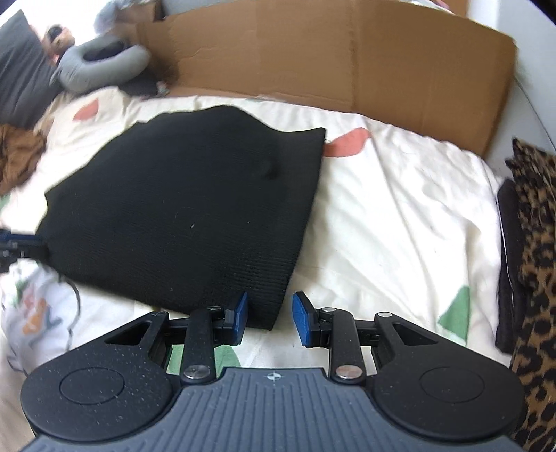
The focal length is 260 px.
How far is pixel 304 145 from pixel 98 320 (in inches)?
10.94

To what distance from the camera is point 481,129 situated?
260 millimetres

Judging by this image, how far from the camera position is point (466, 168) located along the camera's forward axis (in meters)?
0.261

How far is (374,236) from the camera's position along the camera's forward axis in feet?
0.712

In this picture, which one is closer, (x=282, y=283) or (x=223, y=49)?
(x=282, y=283)

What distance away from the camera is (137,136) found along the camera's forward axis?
0.305 meters

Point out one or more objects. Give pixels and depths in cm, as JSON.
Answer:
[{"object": "black garment", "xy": [184, 216], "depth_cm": 21.2}, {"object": "grey neck pillow", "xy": [101, 66], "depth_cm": 43.7}]

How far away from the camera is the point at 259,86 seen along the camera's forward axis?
0.478 m

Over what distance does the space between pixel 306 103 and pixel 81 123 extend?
0.496 metres

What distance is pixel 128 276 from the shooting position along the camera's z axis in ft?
0.608

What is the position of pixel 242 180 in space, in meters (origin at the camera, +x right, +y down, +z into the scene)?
(-0.031, -0.051, 0.233)

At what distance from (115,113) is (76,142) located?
0.363ft

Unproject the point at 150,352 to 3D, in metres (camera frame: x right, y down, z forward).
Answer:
(-0.036, 0.033, 0.063)

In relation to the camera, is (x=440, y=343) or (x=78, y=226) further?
(x=78, y=226)

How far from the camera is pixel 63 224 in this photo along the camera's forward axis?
22.4 centimetres

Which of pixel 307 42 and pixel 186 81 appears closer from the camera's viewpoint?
pixel 307 42

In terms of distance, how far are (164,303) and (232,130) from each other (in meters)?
0.203

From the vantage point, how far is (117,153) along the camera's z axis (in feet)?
0.969
